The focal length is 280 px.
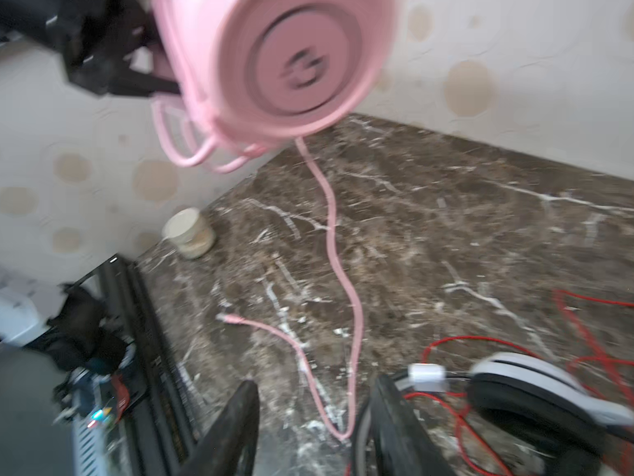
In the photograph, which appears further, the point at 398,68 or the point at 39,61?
the point at 398,68

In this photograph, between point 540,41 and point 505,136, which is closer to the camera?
point 540,41

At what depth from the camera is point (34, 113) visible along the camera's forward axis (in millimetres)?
513

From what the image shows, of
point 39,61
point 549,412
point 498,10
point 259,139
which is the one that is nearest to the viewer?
point 259,139

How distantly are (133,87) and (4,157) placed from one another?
51.8 cm

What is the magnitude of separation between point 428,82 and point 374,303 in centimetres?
48.6

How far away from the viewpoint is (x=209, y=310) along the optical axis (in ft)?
1.664

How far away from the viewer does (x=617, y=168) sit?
1.487 feet

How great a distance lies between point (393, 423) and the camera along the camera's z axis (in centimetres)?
7.3

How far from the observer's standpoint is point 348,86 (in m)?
0.143

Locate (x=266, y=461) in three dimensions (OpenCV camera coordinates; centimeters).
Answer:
(-6.1, 25.2, 33.7)

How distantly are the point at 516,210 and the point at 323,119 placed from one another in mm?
451

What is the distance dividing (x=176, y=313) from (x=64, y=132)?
0.411 meters

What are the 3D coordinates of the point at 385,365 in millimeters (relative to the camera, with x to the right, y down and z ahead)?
(90, 157, 369)

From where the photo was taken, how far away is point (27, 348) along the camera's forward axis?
0.364m

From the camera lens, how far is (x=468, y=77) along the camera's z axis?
0.547m

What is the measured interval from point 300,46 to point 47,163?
695 millimetres

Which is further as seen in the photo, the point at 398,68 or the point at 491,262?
the point at 398,68

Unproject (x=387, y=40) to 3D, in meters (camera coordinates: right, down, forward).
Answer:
(0.033, -0.087, 0.129)

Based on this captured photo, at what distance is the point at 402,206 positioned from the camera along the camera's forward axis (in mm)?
537

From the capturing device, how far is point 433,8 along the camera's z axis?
1.705ft

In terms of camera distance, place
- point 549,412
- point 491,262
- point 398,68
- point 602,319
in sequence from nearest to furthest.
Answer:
point 549,412
point 602,319
point 491,262
point 398,68

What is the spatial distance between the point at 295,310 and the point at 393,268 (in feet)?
0.568
